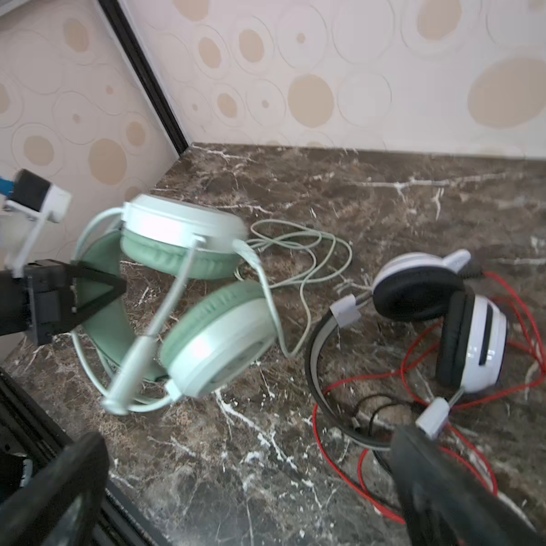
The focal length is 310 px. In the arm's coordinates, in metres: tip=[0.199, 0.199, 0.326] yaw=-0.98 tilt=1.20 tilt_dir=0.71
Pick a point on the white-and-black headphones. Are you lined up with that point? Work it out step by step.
White-and-black headphones: pixel (420, 290)
Where the gripper would land, going straight down: (337, 520)
Gap right in the picture ≈ 0.138 m
Gap up in the picture ≈ 0.192 m
Picture right, in the arm's axes = (cos(yaw), sin(yaw)) = (cos(-0.98), sin(-0.98)) = (0.557, -0.830)
Picture up, in the arm's axes = (-sin(yaw), cos(yaw)) = (0.830, 0.557)
Move = gap right × picture right + gap up × picture up = 0.138 × (0.557, -0.830) + 0.192 × (0.830, 0.557) = (0.236, -0.008) m
Goal = tip + move = (0.199, 0.199) + (0.236, -0.008) = (0.435, 0.191) m
Length of the move = √(0.236² + (-0.008)²) = 0.236 m
Lined up (within 0.02 m)? 0.236 ≥ 0.02, so no
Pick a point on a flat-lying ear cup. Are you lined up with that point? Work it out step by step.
Flat-lying ear cup: pixel (459, 315)
Where the gripper would land, going straight down: (337, 520)
Gap right in the picture ≈ 0.157 m
Gap up in the picture ≈ 0.144 m
Picture right, in the arm's axes = (cos(yaw), sin(yaw)) = (cos(-0.98), sin(-0.98)) = (0.557, -0.830)
Picture up, in the arm's axes = (-sin(yaw), cos(yaw)) = (0.830, 0.557)
Move = gap right × picture right + gap up × picture up = 0.157 × (0.557, -0.830) + 0.144 × (0.830, 0.557) = (0.207, -0.050) m
Goal = tip + move = (0.199, 0.199) + (0.207, -0.050) = (0.406, 0.149) m
Length of the move = √(0.207² + (-0.050)²) = 0.213 m
Lined up (within 0.02 m)? 0.213 ≥ 0.02, so no
